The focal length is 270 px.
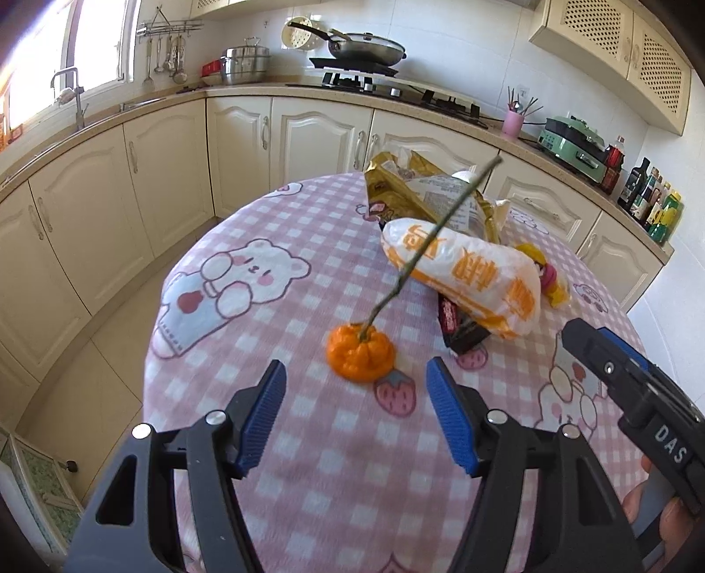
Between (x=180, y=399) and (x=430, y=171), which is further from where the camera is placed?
(x=430, y=171)

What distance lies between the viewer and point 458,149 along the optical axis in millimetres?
700

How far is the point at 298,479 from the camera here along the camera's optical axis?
0.11 m

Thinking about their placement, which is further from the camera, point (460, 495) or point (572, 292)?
point (572, 292)

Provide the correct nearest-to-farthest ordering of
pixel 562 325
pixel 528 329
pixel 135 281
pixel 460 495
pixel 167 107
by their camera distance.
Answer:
pixel 460 495
pixel 528 329
pixel 562 325
pixel 167 107
pixel 135 281

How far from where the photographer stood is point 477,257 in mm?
153

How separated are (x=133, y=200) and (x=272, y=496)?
121.5cm

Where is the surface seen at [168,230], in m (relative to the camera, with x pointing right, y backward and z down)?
(-0.901, -1.056, -0.309)

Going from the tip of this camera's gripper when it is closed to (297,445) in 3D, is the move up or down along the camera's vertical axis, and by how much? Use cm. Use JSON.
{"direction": "down", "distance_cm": 4.3}

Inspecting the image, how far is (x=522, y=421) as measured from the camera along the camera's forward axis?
0.475 feet

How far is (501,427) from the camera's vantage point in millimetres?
67

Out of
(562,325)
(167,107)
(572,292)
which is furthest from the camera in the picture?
(167,107)

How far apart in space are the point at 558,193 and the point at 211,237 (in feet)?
2.98

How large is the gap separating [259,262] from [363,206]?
0.15 metres

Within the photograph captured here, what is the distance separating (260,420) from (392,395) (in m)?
0.09

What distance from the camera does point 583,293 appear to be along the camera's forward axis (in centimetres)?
26.8

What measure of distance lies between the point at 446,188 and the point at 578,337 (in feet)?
0.54

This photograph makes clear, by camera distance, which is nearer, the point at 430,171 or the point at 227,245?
the point at 227,245

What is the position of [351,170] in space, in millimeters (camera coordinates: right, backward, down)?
(-12, -897, -440)

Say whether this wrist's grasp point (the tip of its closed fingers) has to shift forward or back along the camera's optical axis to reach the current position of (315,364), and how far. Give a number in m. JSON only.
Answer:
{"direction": "forward", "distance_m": 0.028}

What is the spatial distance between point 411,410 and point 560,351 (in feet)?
0.54

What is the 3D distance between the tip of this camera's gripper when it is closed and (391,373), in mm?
42

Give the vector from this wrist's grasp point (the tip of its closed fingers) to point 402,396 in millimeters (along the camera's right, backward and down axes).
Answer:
(29, -21, 26)

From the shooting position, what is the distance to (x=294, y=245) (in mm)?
235

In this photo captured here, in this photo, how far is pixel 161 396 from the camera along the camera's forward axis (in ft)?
0.40

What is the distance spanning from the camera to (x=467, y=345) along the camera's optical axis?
0.18 m

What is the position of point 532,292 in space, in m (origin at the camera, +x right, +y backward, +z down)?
(0.114, -0.147, -0.001)
